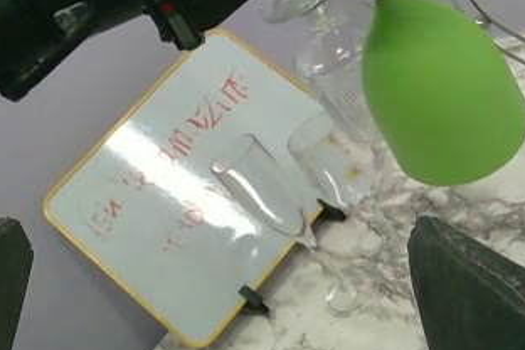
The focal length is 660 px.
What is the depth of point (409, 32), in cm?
33.5
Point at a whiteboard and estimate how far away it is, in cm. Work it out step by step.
Location: (143, 204)
Opposite edges: (129, 112), (283, 253)
Size in pixels = √((283 - 129)² + (253 - 112)²) = 209 px
Real size ≈ 27.4 cm
Distance = focal length × real size / size in pixels = 660 × 27.4 / 209 = 86.5 cm
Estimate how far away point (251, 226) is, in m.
0.820
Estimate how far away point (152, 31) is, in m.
0.951
